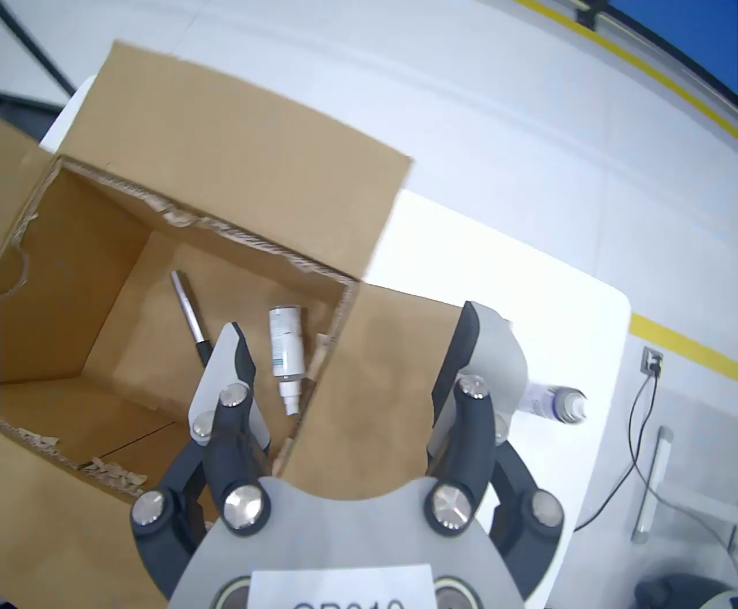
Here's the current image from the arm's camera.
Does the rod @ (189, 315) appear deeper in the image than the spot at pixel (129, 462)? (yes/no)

yes

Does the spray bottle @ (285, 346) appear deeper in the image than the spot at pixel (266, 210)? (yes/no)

yes

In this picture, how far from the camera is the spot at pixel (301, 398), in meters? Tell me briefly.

Seen from the camera, the spot at pixel (301, 398) lies at a depth of 0.350 m.

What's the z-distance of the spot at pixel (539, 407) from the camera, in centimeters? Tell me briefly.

The spot at pixel (539, 407) appears at a camera distance of 35.7 cm.

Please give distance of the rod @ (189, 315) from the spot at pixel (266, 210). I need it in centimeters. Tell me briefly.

From the rod @ (189, 315) to the spot at pixel (266, 210) it is 20.6 cm.

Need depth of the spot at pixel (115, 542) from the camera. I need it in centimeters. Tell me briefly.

Looking through the camera, the spot at pixel (115, 542) is about 18.4 cm away.

